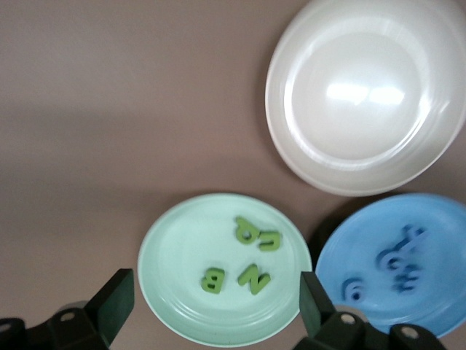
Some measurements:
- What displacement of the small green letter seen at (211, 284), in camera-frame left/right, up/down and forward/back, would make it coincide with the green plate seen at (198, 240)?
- 14 millimeters left, then 57 millimeters up, then 12 millimeters back
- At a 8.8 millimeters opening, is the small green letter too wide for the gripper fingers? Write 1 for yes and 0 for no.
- 1
